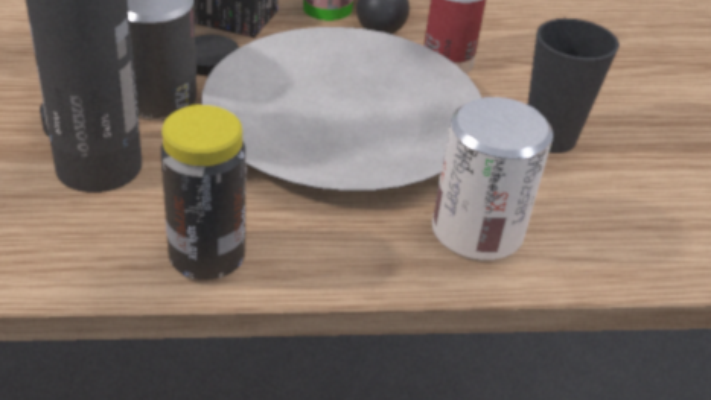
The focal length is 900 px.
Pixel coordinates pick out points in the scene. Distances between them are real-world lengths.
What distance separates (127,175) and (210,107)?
15.5cm

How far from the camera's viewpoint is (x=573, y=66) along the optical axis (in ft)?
2.52

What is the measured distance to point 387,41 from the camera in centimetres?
92.7

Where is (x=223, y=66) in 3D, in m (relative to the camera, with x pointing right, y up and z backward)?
(-0.128, 0.130, -0.867)

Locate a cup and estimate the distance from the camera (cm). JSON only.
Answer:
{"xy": [567, 76], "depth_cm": 77.8}

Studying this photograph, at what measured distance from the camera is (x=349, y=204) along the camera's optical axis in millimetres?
763

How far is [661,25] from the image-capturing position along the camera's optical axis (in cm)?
103.6

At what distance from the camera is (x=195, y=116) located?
62.6cm

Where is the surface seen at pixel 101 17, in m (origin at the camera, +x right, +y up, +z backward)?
(-0.186, 0.134, -0.649)

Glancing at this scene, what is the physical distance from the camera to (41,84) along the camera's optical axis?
27.28 inches

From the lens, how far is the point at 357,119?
85.0 cm

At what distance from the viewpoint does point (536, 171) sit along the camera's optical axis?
675 millimetres
